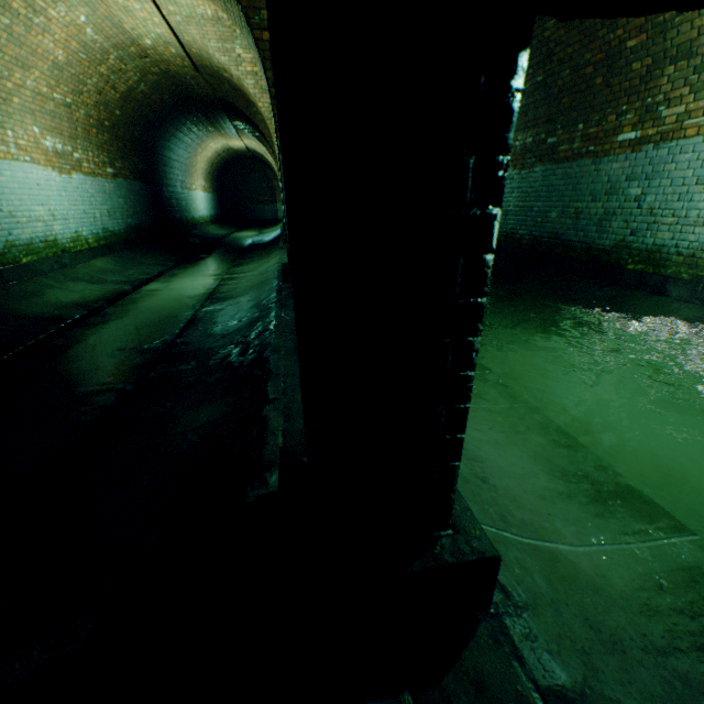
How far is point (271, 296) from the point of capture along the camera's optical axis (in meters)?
4.97

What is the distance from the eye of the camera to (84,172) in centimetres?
830

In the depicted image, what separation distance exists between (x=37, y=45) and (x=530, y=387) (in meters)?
9.43

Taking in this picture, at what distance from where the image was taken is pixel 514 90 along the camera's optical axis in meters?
0.64

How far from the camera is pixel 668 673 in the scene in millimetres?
1136

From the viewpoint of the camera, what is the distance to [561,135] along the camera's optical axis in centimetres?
626

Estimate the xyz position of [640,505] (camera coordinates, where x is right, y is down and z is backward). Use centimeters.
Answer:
(156, 83, -190)

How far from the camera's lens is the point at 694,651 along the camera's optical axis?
1.23 meters

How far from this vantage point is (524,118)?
706 centimetres

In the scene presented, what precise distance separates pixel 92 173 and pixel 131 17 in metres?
3.77

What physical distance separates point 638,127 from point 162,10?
26.6ft

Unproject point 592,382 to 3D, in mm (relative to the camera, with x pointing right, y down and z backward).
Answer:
(2373, 299, -3475)

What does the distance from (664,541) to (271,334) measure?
10.0 feet

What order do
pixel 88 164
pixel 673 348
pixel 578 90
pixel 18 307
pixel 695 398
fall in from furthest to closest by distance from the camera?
pixel 88 164, pixel 578 90, pixel 18 307, pixel 673 348, pixel 695 398

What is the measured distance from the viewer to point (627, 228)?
17.2 feet

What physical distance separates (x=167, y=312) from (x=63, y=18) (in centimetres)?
537

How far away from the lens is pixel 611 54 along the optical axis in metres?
5.02

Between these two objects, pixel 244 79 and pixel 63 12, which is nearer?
pixel 63 12

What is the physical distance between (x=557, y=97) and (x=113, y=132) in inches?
423

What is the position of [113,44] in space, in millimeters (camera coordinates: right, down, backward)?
(-4926, -6360, -7281)

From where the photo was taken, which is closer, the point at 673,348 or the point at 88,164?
the point at 673,348

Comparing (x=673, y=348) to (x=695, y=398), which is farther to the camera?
(x=673, y=348)

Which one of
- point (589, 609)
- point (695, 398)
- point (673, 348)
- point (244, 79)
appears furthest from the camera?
point (244, 79)
